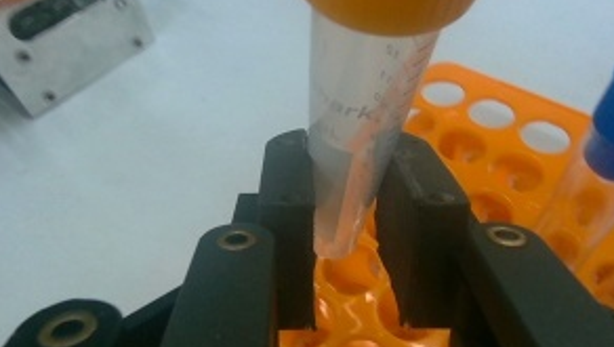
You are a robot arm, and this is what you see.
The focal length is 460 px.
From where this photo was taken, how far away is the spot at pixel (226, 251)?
71 mm
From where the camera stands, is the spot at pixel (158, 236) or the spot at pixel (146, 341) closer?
the spot at pixel (146, 341)
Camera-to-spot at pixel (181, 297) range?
61 mm
